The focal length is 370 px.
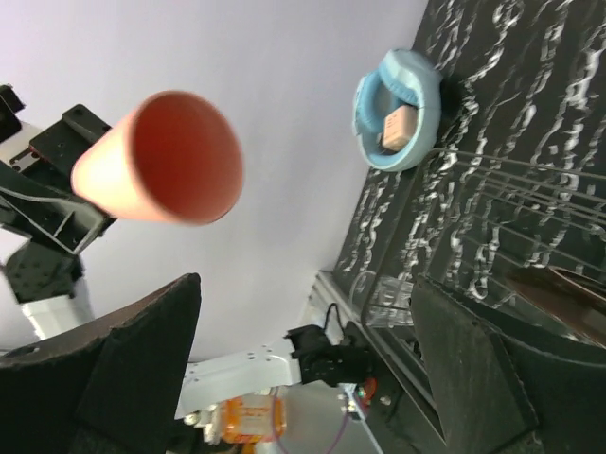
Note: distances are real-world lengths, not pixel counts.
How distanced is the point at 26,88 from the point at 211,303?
544 millimetres

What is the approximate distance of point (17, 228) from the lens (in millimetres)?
394

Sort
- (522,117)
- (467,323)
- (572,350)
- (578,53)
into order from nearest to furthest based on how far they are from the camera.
(572,350), (467,323), (578,53), (522,117)

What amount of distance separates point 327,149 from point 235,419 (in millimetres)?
656

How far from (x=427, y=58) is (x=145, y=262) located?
698mm

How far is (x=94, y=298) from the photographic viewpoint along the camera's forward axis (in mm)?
784

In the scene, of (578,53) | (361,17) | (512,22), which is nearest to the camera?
(578,53)

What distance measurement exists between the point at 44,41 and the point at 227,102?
0.31 meters

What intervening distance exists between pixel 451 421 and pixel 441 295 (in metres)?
0.04

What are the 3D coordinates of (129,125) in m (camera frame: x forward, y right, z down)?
(0.210, -0.101, -0.060)

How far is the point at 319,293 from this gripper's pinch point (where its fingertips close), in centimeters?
75.4

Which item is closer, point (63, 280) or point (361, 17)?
point (63, 280)

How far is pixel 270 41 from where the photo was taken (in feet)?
2.37

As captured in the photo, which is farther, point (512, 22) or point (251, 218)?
point (251, 218)

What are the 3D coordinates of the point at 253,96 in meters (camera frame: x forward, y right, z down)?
(0.746, -0.108, -0.273)

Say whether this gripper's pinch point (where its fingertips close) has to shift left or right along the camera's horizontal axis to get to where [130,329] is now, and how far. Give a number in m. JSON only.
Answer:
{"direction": "left", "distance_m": 0.041}

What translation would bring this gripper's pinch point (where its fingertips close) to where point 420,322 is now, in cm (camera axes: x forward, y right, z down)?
(-1.7, 4.2, 1.3)

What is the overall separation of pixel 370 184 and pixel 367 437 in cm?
47.2

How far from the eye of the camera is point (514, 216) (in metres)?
0.45

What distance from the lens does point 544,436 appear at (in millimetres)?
66

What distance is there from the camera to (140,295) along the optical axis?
813 mm

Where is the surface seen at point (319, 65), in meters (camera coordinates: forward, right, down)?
(0.764, 0.026, -0.342)

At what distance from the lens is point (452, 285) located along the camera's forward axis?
517 mm

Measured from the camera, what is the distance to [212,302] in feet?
2.85

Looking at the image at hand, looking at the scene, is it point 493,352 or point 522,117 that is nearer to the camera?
point 493,352

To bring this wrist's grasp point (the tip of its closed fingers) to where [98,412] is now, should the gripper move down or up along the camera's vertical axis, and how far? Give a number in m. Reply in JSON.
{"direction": "down", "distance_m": 0.019}

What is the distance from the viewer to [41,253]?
0.40 metres
